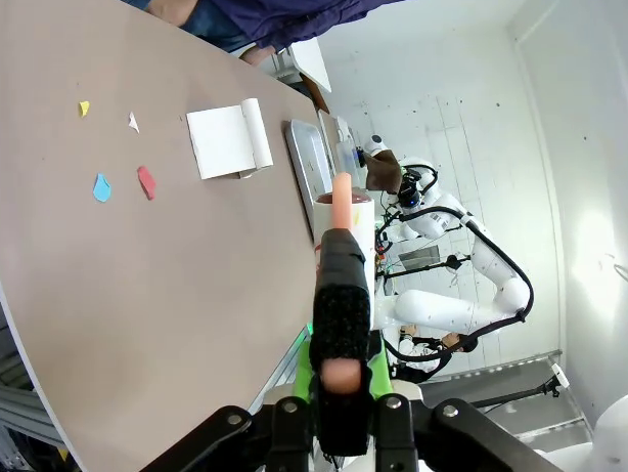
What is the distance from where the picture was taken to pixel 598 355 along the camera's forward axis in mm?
2497

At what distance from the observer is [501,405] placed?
3195 millimetres

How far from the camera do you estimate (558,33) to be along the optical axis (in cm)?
223.5

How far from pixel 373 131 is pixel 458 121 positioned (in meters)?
0.931

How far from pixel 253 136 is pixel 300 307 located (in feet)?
1.278

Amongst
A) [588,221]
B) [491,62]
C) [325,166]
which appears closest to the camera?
[325,166]

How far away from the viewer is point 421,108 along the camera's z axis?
370.5 centimetres

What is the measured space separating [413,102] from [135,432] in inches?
157.27

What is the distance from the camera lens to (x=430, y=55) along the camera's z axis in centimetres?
356.7

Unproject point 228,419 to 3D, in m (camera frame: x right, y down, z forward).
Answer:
(-0.025, 0.052, 0.094)

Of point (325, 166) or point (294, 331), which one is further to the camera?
point (325, 166)

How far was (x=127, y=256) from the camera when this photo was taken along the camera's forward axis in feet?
1.151

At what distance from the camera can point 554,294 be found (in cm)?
351.7

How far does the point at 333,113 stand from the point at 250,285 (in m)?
3.707

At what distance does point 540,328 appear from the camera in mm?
3633

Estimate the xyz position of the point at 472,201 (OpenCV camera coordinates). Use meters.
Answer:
(1.689, -0.387, 3.707)

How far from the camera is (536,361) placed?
145.55 inches

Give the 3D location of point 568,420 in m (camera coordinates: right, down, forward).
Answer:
(2.450, 1.736, 2.639)

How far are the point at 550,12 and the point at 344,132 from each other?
2.108 metres

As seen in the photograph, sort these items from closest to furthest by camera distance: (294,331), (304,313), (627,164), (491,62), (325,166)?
(294,331)
(304,313)
(325,166)
(627,164)
(491,62)

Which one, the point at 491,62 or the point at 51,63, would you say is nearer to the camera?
the point at 51,63

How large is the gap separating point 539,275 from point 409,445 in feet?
14.055
